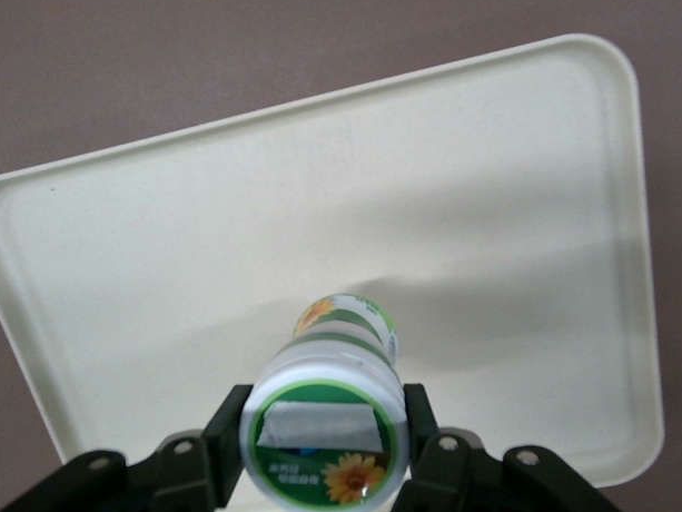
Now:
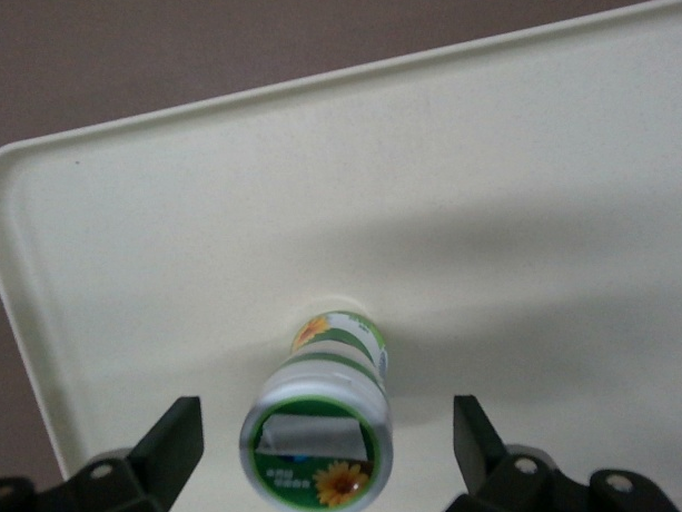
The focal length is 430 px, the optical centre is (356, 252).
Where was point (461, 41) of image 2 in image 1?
[377, 76]
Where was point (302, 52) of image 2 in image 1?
[241, 89]
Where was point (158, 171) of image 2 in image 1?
[124, 195]
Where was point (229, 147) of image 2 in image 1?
[184, 172]
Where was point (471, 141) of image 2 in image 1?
[389, 161]
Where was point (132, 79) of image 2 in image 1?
[96, 116]
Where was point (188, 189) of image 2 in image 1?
[151, 209]
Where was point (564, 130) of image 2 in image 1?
[468, 150]
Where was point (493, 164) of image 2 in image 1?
[409, 180]
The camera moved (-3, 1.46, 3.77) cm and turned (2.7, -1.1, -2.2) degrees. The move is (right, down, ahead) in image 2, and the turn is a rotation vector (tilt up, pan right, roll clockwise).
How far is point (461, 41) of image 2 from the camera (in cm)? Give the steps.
In image 1: (377, 76)
Lens distortion: small
Without the rotation = (377, 76) rotated by (-2.7, 1.1, 2.2) degrees = (391, 100)
Shift in x = 391 - 461 = -70 px
Pixels from centre = 391 - 356 = 35 px
Depth = (focal length * move right - pixels from centre * move ahead) / shift = (430 * (-3) - 35 * 3.77) / (-70) = (-1290 - 131.95) / (-70) = -1421.95 / (-70) = 20.3 cm
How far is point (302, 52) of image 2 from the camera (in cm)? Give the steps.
In image 1: (241, 89)
Lens distortion: small
Without the rotation = (241, 89) rotated by (-2.7, 1.1, 2.2) degrees = (257, 108)
Shift in y = 108 - 52 = 56 px
Pixels from centre = 108 - 252 = -144 px
Depth = (focal length * move down - pixels from centre * move ahead) / shift = (430 * 1.46 - (-144) * 3.77) / 56 = (627.8 - (-542.88)) / 56 = 1170.68 / 56 = 20.9 cm
